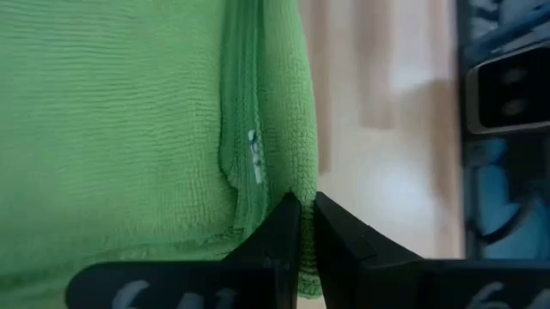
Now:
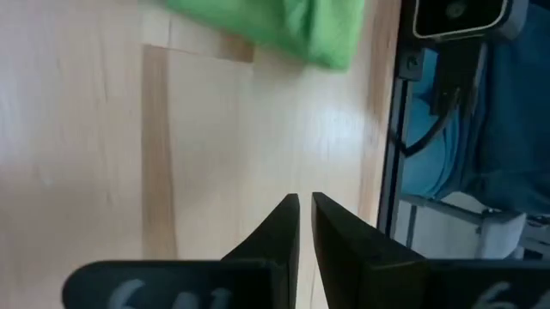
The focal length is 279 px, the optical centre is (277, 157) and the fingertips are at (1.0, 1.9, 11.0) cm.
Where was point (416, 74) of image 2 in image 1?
[481, 159]
